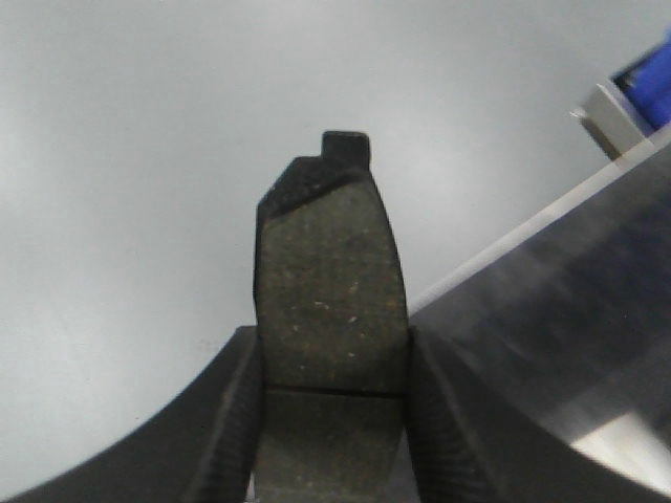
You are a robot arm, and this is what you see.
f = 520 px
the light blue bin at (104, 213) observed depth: Not found.
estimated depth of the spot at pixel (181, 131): 1257 mm.
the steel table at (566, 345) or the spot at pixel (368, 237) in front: The spot at pixel (368, 237).
